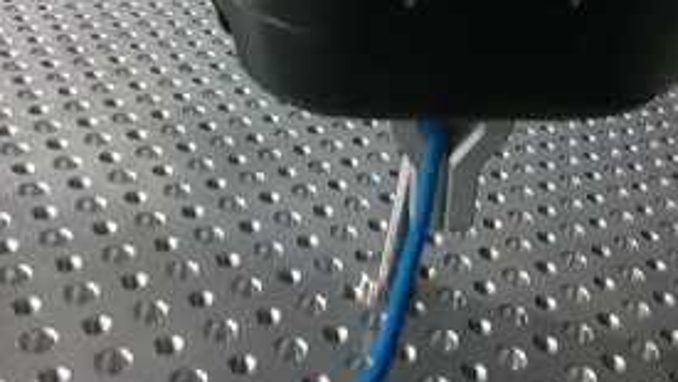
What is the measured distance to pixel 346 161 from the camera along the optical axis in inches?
11.89

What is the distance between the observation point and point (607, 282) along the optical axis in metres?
0.25

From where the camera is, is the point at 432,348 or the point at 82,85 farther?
the point at 82,85

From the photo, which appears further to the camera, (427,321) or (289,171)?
(289,171)

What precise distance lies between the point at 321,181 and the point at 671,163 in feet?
0.56

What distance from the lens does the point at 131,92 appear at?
32.5 cm

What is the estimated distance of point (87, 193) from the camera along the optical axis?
255mm

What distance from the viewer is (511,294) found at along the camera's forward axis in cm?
23.9

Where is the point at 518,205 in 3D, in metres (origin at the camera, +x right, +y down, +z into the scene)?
(0.070, 0.006, 0.288)

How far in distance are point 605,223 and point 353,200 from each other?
0.10 m

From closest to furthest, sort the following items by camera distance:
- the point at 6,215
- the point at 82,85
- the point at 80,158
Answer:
the point at 6,215, the point at 80,158, the point at 82,85

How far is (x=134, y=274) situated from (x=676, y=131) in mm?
284

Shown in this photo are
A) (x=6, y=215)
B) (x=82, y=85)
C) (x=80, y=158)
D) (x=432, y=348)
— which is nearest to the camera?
(x=432, y=348)

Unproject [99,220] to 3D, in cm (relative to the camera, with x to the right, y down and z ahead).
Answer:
(-7.5, 0.9, 24.3)

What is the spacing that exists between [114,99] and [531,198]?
17.6 cm

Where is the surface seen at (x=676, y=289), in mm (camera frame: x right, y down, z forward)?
(117, 34, 255)

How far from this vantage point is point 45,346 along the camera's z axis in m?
0.20

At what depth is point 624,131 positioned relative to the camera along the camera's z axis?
1.211 ft

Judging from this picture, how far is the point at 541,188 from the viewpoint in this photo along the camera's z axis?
303 millimetres

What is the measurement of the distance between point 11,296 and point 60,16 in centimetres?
21.9

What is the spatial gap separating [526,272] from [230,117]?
0.14 meters

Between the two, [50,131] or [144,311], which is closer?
[144,311]

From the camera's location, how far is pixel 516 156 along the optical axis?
325 millimetres
